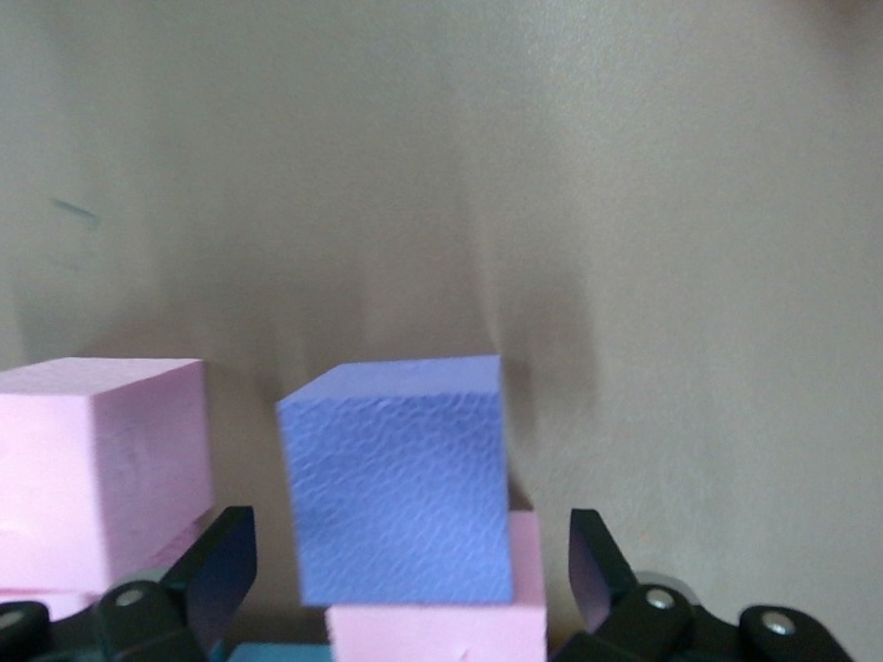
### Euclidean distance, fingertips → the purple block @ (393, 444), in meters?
around 0.04 m

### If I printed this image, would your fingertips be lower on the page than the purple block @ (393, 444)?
yes

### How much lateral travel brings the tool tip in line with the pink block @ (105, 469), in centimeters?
left by 9 cm

